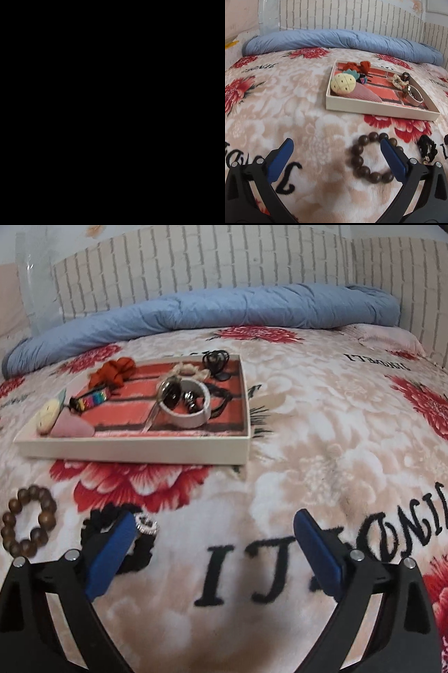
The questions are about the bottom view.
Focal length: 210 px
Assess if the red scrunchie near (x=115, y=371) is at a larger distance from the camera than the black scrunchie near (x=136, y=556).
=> Yes.
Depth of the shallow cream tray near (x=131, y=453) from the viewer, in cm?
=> 19.5 centimetres.
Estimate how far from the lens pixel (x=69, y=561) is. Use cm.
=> 5.8 centimetres.
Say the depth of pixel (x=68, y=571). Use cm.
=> 5.2 centimetres.
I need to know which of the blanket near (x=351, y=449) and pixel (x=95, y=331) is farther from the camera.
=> Pixel (x=95, y=331).
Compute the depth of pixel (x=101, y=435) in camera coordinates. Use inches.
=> 9.6 inches.
